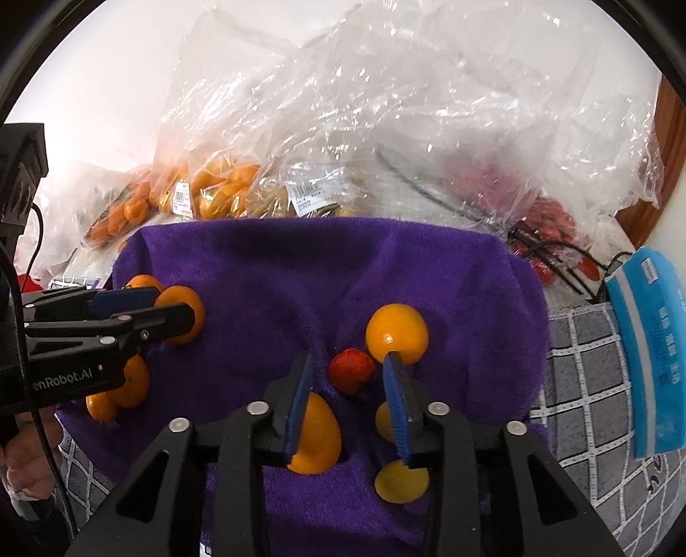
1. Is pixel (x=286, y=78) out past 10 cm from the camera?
Yes
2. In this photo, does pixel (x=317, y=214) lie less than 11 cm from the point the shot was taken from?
No
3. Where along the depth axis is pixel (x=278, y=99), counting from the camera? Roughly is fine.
19 cm
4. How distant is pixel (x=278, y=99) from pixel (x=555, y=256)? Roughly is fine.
27 cm
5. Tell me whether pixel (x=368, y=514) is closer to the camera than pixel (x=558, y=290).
Yes
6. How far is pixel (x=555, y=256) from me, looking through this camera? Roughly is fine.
16 cm
